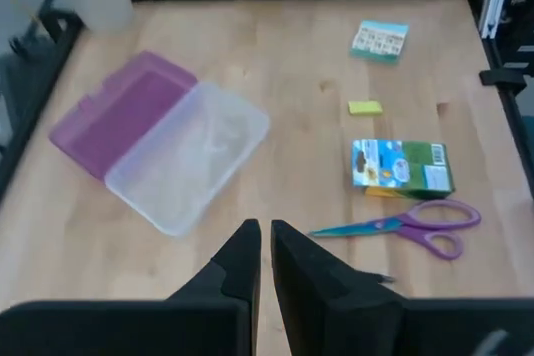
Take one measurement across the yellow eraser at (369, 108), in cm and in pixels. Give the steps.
Physical size ≈ 4.7 cm
Endpoints: (349, 108), (381, 108)
Apparent size = 381 - 349 = 32 px
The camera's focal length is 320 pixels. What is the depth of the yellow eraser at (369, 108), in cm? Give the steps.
Depth = focal length * physical size / apparent size = 320 * 4.7 / 32 = 47.0 cm
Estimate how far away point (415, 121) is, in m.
0.47
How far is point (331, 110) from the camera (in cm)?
49.2
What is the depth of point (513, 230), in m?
0.39
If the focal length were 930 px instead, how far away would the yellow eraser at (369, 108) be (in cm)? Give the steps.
Depth = focal length * physical size / apparent size = 930 * 4.7 / 32 = 136.6 cm
